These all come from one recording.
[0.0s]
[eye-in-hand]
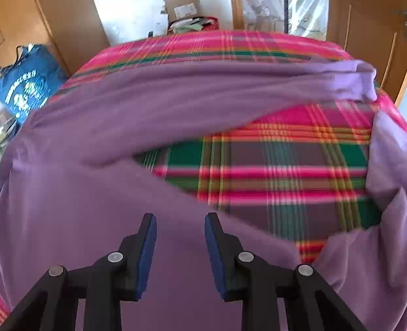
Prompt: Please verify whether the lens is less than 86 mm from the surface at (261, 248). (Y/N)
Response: N

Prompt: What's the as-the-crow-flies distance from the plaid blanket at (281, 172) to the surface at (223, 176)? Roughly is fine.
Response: approximately 59 mm

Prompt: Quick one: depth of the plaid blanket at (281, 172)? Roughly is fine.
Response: approximately 193 mm

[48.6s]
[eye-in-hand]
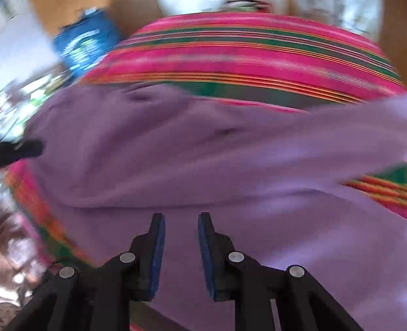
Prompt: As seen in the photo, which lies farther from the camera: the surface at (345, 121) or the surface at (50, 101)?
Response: the surface at (50, 101)

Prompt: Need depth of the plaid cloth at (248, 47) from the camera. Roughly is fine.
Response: approximately 344 mm

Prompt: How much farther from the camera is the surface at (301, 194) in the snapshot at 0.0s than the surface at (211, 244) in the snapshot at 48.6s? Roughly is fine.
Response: 87 mm

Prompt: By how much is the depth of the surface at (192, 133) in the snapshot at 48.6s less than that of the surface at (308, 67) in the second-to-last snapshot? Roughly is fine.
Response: 59 mm

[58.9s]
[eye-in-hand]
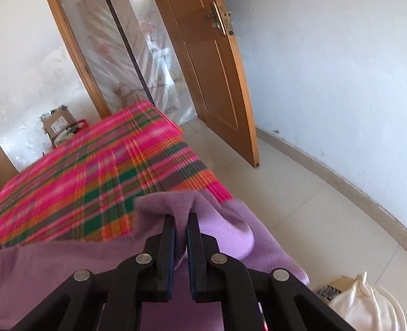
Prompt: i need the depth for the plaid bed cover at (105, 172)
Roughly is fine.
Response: approximately 384 mm

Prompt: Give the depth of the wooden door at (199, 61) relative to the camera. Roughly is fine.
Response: approximately 1259 mm

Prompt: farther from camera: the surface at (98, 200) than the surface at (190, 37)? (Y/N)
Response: N

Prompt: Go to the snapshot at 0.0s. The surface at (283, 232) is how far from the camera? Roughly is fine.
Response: approximately 157 mm

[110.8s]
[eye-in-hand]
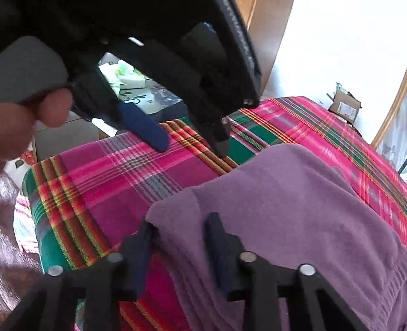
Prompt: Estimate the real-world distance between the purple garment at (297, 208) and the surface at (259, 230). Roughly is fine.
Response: approximately 48 mm

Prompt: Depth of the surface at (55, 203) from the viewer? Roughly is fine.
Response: approximately 128 mm

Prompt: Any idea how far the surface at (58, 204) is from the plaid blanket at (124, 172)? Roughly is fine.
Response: approximately 68 mm

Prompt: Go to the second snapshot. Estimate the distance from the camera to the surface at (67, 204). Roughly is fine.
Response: approximately 200 mm

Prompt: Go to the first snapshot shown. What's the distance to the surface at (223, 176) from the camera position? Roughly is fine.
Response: approximately 196 mm

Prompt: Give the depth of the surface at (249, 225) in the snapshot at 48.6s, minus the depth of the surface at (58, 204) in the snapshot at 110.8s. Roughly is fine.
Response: 34 mm

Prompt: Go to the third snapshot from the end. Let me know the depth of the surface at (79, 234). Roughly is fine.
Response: approximately 182 mm

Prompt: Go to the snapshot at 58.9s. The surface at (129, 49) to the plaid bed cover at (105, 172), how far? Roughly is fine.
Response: approximately 1582 mm

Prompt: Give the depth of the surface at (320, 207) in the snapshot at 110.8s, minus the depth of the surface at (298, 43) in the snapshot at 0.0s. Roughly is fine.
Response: -248 mm

